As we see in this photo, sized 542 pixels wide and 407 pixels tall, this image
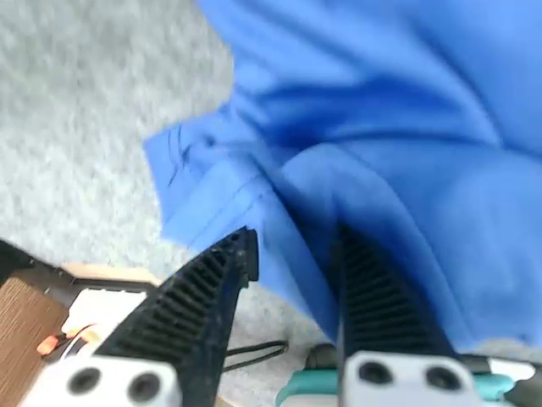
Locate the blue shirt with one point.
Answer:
(381,127)

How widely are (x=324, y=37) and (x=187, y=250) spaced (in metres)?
0.147

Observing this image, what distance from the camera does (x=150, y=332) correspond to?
90 mm

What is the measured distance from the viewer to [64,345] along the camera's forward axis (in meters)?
0.277

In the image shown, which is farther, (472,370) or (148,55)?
(472,370)

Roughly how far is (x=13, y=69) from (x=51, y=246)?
0.396 feet

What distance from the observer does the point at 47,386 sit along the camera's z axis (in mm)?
73

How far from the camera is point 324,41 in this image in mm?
112

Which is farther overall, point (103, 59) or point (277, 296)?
point (277, 296)

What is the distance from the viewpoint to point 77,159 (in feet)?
0.624

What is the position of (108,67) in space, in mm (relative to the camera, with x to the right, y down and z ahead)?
(-63, -52, 153)

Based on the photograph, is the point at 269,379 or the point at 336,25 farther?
the point at 269,379

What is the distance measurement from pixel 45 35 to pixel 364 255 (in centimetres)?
14.5

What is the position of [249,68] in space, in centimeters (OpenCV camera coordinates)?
(-0.6, -4.2, 12.6)

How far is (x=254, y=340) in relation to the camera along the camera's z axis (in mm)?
269

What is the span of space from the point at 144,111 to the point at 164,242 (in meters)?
0.084

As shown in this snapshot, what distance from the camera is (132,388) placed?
0.075m

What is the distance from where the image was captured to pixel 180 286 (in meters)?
0.105
